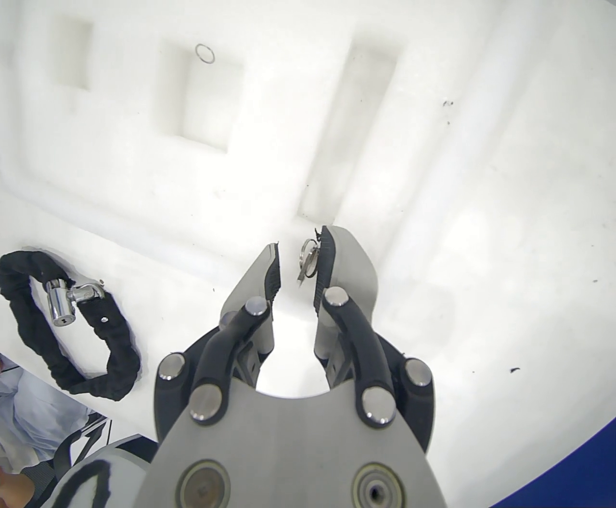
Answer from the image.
estimated depth of point column 383, row 294 = 7 inches
closer one (point column 529, row 182, point column 248, row 341) = point column 248, row 341
point column 93, row 370 camera range = 12 inches
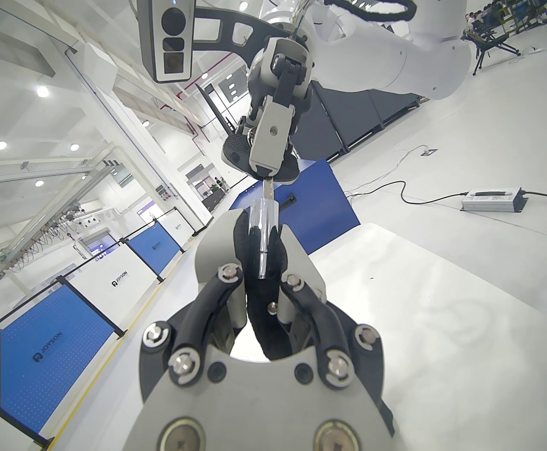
estimated depth of the lock near column 263, row 240 = 5 inches
closer one (the key blade near column 267, row 188, point column 108, row 189) = the key blade near column 267, row 188
point column 215, row 79 camera range = 255 inches
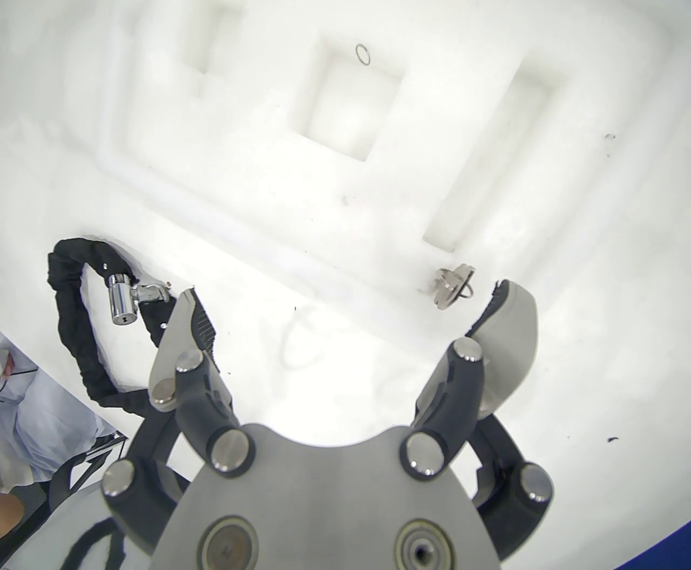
estimated depth of the lock cylinder near column 122, row 306 = 9 inches
closer one (the nearby pocket near column 486, row 163, point column 251, row 438) = point column 251, row 438
point column 174, row 196 camera range = 8 inches
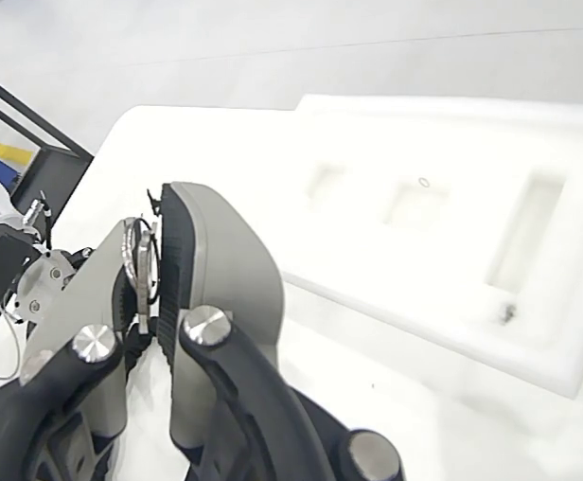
estimated depth of point column 277, row 176 = 20 inches
closer one (the key near column 140, row 265, point column 4, row 36) = the key near column 140, row 265
point column 188, row 208 camera range = 4 inches
